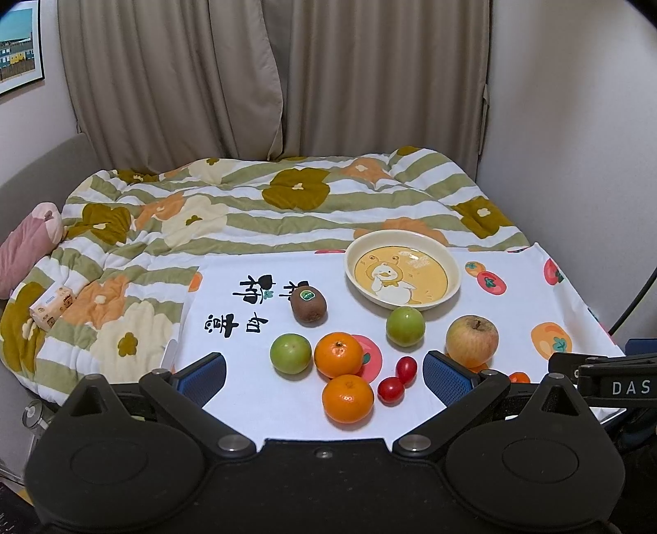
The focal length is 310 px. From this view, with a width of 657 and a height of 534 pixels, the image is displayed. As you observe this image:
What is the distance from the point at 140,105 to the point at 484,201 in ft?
5.491

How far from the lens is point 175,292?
784 millimetres

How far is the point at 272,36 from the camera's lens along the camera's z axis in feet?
3.260

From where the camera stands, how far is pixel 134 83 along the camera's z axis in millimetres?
1067

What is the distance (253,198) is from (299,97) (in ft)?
1.844

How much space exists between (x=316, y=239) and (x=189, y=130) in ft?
3.156

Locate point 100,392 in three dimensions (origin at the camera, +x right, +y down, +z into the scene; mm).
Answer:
(-68, 33, 71)

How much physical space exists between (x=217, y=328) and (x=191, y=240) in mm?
598

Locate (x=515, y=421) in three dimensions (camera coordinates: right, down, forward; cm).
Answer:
(4.9, 3.5, 6.1)

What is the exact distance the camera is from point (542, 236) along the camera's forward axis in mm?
1008

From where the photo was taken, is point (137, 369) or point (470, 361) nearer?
point (470, 361)

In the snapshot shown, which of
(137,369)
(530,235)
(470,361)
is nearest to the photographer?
(470,361)

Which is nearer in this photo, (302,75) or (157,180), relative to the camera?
(302,75)

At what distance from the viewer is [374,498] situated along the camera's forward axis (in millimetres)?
45

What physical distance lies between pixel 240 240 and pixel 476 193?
0.913 meters

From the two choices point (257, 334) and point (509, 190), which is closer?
point (257, 334)

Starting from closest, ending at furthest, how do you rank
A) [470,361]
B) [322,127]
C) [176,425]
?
[176,425], [470,361], [322,127]

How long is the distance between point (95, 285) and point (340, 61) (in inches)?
53.42

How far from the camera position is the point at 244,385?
1.233 ft

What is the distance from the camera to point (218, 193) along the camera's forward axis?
1122 mm

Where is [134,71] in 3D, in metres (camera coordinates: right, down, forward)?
(-0.946, -1.070, 1.022)

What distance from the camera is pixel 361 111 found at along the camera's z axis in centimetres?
130.6

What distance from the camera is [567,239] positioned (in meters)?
0.855
